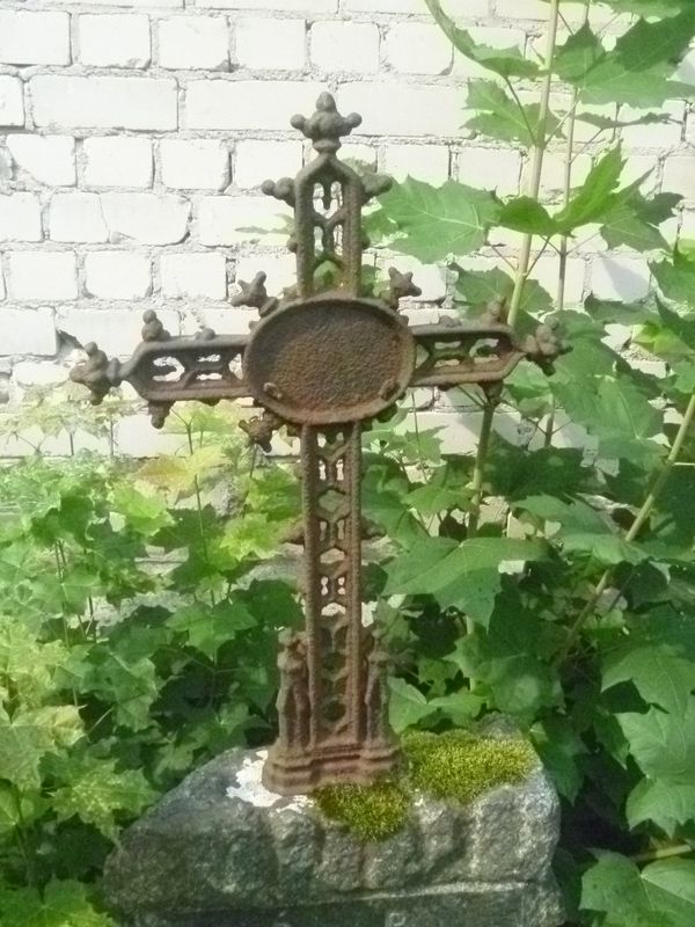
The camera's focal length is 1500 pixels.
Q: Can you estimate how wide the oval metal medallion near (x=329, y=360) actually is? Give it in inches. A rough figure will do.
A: 8 inches
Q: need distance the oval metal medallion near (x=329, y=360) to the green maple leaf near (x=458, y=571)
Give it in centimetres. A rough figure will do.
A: 34 centimetres
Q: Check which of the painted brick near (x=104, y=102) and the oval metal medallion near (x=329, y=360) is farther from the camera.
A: the painted brick
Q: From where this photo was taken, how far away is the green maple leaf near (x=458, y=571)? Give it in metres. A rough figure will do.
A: 1.96 metres
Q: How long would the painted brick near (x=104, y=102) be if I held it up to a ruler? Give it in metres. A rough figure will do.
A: 0.24 metres
